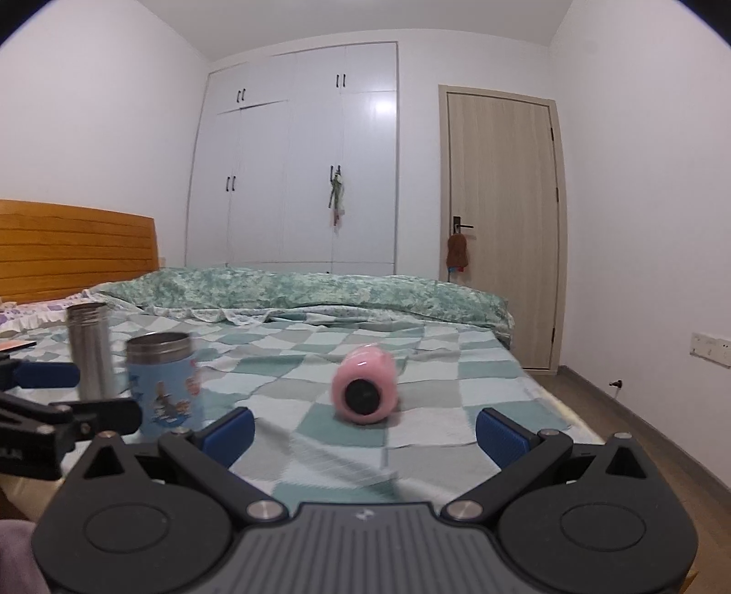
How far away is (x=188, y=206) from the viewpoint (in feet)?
7.773

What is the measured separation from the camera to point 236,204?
7.564ft

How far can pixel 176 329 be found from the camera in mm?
914

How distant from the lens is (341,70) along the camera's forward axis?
2.026 meters

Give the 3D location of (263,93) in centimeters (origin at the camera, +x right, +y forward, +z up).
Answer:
(-83.3, 213.6, 188.2)

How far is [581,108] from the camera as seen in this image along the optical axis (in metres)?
1.538

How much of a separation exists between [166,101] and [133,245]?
1195mm

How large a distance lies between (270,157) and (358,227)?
2.891 feet

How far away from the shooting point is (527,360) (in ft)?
7.128

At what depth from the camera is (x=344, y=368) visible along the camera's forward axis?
397 mm

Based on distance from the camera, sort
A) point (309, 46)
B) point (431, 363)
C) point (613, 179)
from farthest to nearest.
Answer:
point (309, 46) > point (613, 179) > point (431, 363)

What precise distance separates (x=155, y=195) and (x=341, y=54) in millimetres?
1780

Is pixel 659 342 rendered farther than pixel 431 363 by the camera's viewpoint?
Yes

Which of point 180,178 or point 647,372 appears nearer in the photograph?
point 647,372

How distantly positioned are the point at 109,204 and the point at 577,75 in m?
3.153

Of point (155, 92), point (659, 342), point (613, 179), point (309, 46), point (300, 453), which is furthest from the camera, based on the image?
point (309, 46)

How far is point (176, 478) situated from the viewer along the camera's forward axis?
74mm

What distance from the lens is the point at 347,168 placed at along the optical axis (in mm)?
2152

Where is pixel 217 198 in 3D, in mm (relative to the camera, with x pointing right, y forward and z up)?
(-1173, 2325, 1018)

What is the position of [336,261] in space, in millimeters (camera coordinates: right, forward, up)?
(-210, 2260, 463)

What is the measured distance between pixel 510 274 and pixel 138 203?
2583 mm

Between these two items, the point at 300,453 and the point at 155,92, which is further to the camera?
the point at 155,92

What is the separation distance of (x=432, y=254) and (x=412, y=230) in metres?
0.202
